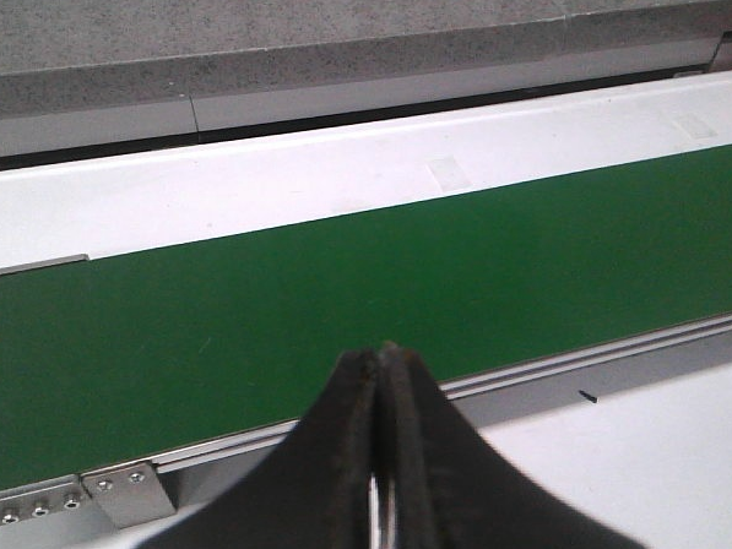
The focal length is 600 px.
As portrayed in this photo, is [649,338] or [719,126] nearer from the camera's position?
[649,338]

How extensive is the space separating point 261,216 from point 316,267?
0.150 m

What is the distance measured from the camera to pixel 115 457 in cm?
31.6

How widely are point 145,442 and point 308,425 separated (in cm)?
26.5

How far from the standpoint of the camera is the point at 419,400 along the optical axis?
0.096 metres

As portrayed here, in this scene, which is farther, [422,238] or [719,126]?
[719,126]

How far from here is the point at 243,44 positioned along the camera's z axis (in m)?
0.533

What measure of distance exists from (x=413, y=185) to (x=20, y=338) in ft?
1.119

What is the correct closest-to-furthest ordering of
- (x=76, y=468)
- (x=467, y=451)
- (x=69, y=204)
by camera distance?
(x=467, y=451) → (x=76, y=468) → (x=69, y=204)

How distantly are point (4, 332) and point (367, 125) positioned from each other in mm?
385

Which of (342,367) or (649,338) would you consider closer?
(342,367)

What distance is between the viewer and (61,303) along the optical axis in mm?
381

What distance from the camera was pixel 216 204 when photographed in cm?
54.0

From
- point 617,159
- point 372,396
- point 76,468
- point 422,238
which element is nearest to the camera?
point 372,396

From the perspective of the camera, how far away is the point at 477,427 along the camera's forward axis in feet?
1.324

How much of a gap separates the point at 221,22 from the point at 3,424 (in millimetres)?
394

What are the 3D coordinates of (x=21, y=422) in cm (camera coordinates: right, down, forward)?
(-18.3, 7.8, 32.9)

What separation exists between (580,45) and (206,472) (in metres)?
0.532

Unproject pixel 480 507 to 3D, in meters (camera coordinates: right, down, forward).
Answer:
(0.013, 0.026, 0.068)

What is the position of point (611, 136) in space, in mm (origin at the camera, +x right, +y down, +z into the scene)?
(252, -142, 614)

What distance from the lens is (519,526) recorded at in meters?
0.065

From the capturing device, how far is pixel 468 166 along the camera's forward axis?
22.90 inches

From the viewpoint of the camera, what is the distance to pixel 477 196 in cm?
45.0
